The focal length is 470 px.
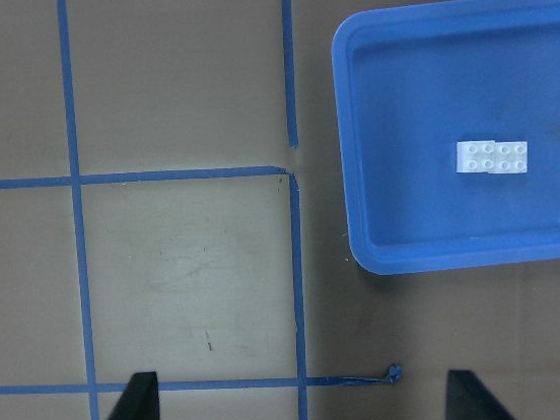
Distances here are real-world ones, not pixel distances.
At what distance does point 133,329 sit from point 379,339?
11.04 inches

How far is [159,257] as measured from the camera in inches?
20.77

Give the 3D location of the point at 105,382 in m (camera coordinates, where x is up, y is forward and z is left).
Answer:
(-0.201, 0.544, 0.204)

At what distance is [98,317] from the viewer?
53.6 centimetres

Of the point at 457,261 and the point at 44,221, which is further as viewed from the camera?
the point at 44,221

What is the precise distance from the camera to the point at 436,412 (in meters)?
0.539

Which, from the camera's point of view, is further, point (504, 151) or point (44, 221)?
point (44, 221)

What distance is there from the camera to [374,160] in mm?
510

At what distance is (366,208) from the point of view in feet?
1.687

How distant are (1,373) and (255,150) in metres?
0.396

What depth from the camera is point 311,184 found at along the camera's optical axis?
0.516m

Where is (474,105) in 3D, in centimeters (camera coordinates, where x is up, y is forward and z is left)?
(11.2, 50.3, -20.7)

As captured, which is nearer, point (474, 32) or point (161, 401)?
point (474, 32)

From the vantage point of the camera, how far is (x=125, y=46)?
50.5 cm

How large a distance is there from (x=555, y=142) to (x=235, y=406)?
0.458m

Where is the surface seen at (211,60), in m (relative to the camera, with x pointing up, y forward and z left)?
(0.162, 0.504, 0.074)

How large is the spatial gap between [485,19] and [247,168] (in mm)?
291

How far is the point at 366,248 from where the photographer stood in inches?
19.42

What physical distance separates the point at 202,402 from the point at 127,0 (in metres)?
0.457

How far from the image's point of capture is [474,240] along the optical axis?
0.514 metres

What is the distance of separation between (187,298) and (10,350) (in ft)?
0.717
